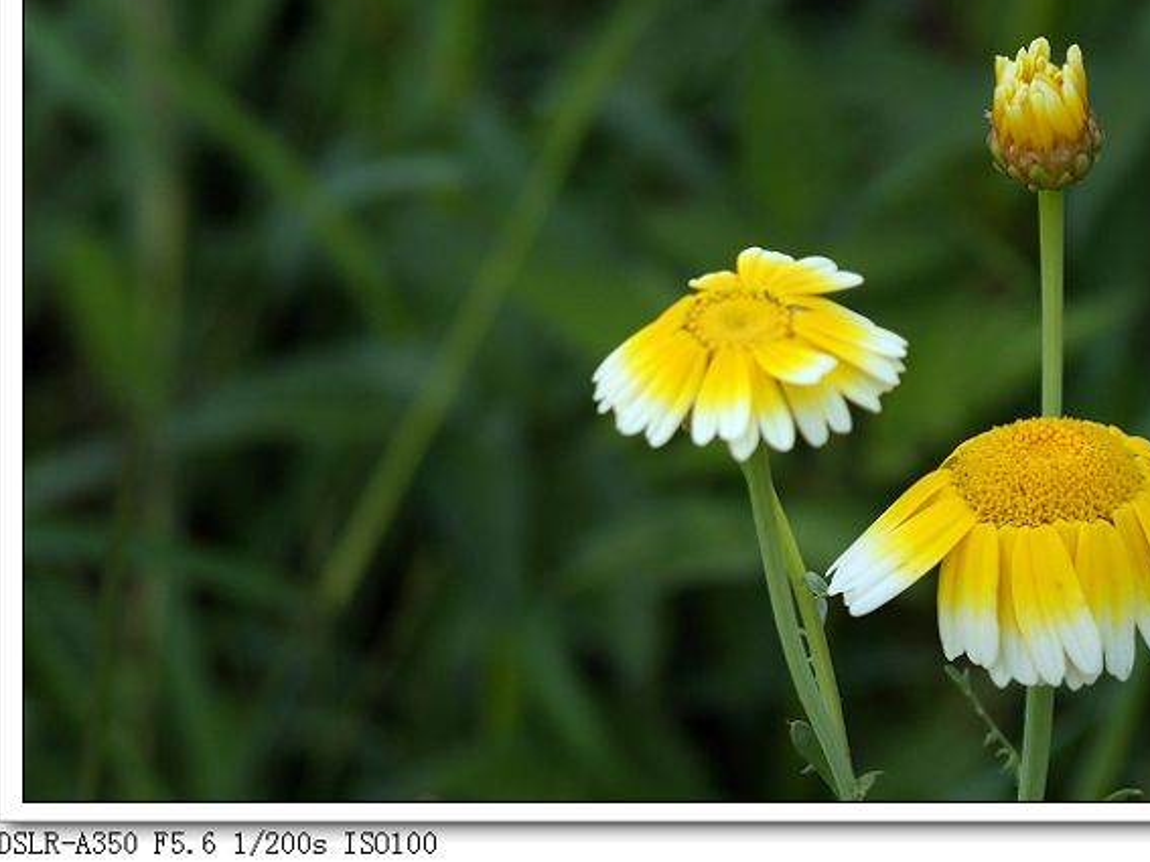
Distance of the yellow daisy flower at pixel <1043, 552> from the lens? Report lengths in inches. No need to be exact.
The camera is 15 inches from the yellow daisy flower at pixel <1043, 552>.
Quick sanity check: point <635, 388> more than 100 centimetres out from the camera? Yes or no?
no
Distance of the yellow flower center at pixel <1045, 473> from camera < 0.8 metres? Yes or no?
yes
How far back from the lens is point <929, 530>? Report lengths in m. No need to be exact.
Approximately 0.40 metres.
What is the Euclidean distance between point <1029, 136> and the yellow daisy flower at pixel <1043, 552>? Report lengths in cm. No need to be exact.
Roughly 5 centimetres in a straight line.
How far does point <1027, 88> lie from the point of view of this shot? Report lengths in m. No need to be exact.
The camera is 0.40 metres from point <1027, 88>.
